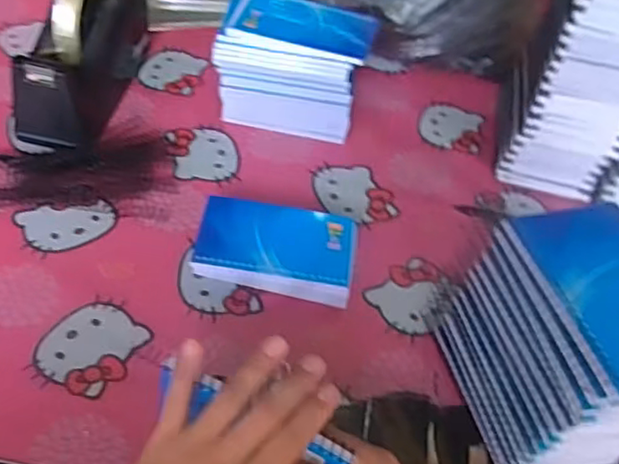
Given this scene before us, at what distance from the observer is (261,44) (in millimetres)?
637

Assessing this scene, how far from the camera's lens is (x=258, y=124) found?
2.293 ft

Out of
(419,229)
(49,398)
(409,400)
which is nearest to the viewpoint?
(49,398)

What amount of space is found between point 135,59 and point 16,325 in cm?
36.7

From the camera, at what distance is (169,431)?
37.1cm

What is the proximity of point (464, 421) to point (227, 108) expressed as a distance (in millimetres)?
391

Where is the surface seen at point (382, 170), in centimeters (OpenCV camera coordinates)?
(7.5, -6.4, 68.3)

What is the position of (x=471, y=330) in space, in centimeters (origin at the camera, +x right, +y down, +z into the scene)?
(12.0, 7.4, 48.9)

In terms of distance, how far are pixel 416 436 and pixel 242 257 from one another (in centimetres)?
19.7

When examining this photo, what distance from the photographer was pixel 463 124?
758mm

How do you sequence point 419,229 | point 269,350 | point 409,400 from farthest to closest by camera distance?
point 419,229, point 409,400, point 269,350

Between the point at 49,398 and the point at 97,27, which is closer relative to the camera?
the point at 49,398

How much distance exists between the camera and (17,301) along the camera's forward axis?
1.678 feet

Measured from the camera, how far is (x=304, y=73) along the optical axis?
653 mm

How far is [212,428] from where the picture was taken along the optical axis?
36.9cm

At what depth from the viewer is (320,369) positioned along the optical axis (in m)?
0.394

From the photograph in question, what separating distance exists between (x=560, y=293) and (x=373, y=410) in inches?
6.83

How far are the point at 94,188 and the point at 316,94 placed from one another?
0.795 feet

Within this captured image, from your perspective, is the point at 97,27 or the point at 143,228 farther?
the point at 97,27

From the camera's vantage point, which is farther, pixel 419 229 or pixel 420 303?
pixel 419 229

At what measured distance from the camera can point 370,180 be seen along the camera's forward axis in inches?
26.37

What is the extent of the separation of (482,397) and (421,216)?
214mm

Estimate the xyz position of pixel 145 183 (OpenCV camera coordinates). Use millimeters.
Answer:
(-159, -47, 618)
